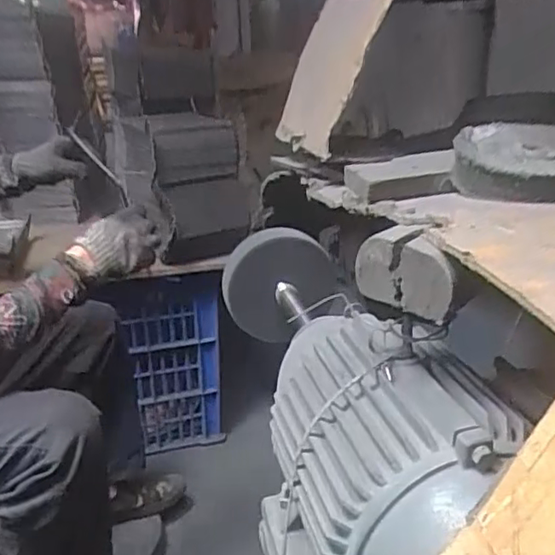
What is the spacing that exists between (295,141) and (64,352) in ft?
1.860

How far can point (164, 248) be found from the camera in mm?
1388

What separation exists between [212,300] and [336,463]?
95.6 cm

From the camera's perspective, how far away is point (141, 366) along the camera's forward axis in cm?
150.9

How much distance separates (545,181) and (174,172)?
1.021 m

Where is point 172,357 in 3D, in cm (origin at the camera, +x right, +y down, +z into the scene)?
(-25.3, 19.4, 150.1)

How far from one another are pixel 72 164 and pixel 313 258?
476 mm

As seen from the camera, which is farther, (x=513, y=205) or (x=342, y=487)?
(x=513, y=205)

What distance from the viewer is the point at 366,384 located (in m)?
0.526

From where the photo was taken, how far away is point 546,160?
564 mm

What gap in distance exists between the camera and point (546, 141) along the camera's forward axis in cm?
60.5

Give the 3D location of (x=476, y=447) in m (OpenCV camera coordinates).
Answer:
(0.135, 0.115, 0.420)

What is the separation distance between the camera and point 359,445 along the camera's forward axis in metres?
0.487

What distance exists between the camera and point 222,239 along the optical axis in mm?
1382

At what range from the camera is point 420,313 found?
18.47 inches

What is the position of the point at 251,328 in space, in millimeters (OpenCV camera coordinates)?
(-40, 81, 979)

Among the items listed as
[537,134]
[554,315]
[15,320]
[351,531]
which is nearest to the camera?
[554,315]

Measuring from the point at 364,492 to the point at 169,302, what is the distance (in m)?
1.045

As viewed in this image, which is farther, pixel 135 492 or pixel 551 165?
pixel 135 492

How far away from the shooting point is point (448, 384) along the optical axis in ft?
1.637

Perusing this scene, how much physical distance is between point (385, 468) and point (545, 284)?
6.82 inches

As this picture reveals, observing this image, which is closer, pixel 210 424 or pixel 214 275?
pixel 214 275

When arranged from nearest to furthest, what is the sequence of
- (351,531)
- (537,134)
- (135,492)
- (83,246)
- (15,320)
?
(351,531)
(537,134)
(15,320)
(83,246)
(135,492)
